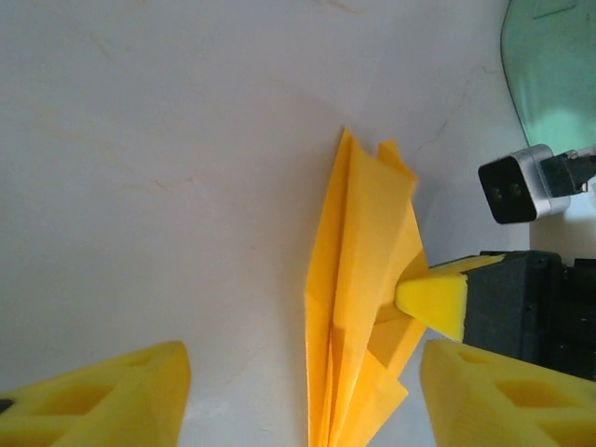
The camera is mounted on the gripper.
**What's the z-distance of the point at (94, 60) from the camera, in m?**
Approximately 0.120 metres

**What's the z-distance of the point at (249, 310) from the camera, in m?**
Approximately 0.169 metres

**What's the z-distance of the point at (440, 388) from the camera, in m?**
Approximately 0.081 metres

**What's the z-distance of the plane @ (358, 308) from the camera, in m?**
Approximately 0.181 metres

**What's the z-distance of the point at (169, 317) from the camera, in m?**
Approximately 0.142 metres

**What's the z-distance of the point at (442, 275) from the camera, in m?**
Approximately 0.195 metres

